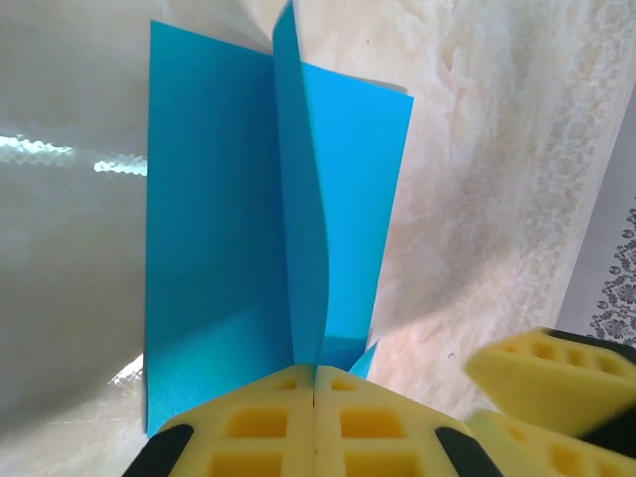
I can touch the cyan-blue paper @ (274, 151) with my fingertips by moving 1.1cm left, 4.8cm up and 3.3cm forward.
